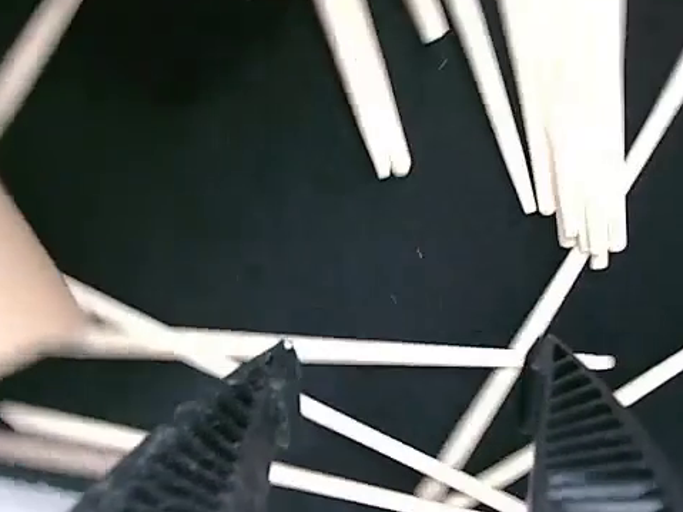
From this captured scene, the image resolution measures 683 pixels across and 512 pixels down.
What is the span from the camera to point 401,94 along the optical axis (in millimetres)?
190

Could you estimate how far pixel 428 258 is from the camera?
0.657ft

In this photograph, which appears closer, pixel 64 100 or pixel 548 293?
pixel 64 100

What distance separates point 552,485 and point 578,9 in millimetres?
152

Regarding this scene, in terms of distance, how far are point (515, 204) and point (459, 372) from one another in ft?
0.186

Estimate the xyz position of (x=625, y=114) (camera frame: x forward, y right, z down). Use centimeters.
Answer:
(20.2, 8.8, -4.4)

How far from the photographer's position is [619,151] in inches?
7.98

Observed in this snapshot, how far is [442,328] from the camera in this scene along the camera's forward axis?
205 millimetres

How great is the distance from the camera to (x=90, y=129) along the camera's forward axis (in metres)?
0.178

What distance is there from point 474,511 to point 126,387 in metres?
0.122

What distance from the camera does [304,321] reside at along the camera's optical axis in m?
0.197

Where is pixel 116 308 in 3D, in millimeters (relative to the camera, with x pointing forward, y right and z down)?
(187, -65, 15)

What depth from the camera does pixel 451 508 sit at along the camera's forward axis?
0.216 m

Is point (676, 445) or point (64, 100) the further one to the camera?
point (676, 445)

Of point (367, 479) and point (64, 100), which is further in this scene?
point (367, 479)

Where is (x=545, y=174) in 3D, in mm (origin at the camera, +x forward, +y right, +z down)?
(200, 63, -25)

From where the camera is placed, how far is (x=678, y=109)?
0.673ft

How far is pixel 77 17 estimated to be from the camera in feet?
0.566

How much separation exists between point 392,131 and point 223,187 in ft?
0.170

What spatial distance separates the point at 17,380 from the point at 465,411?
0.137m
